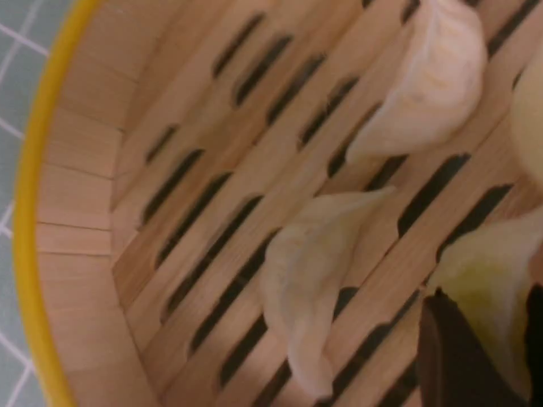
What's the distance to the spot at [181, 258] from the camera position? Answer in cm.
16.7 cm.
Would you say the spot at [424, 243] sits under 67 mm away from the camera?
No.
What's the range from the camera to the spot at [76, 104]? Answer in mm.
155 mm.
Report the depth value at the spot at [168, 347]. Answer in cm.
16.4 cm.
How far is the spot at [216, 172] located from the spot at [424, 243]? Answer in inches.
2.7 in.
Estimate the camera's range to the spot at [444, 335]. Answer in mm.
93 mm.
